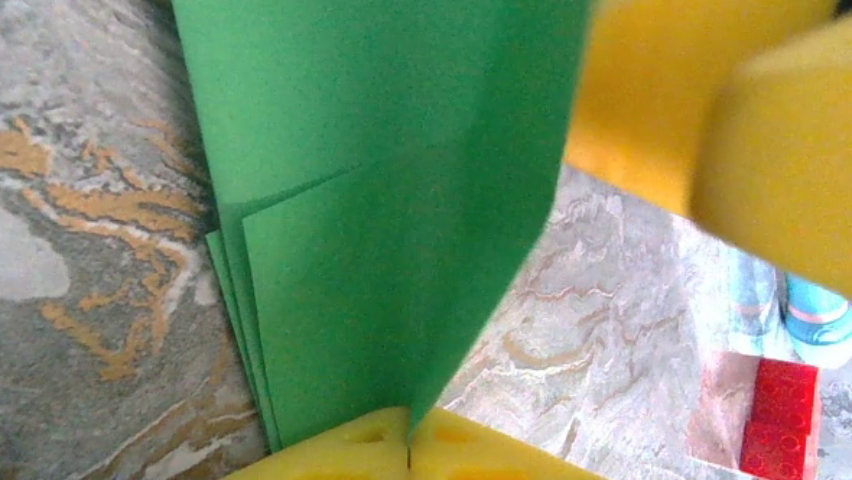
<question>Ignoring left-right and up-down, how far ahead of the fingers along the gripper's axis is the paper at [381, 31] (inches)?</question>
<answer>approximately 0.8 inches</answer>
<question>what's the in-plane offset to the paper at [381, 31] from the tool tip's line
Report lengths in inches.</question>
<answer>left by 0.1 inches, then up by 2.4 inches</answer>
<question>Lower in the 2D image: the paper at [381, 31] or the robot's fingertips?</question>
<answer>the robot's fingertips</answer>
